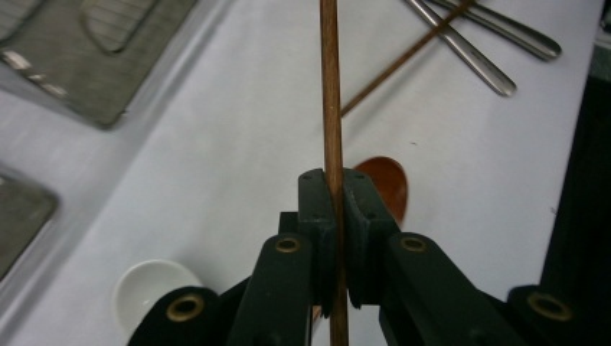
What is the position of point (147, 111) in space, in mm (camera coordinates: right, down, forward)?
(-101, -40, 200)

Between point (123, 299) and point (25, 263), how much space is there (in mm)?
72

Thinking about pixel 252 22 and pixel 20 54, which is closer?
pixel 20 54

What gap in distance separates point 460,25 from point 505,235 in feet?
0.480

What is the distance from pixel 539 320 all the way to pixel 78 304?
20.1cm

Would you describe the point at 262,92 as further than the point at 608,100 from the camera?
No

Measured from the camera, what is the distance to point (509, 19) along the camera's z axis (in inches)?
8.40

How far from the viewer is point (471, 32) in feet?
0.712

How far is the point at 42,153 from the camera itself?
0.191m

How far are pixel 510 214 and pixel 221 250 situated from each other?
6.55 inches

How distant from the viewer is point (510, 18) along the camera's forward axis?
0.221m

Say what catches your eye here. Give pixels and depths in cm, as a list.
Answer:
- small white dish (152,287): 15.6 cm

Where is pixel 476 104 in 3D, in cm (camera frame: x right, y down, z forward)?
(11.0, -4.4, 20.1)

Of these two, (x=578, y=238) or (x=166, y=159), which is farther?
(x=578, y=238)

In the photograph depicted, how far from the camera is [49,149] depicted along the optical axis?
0.629ft

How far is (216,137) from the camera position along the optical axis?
19.4 cm

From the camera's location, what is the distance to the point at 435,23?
0.708 ft

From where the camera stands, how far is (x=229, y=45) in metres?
0.215
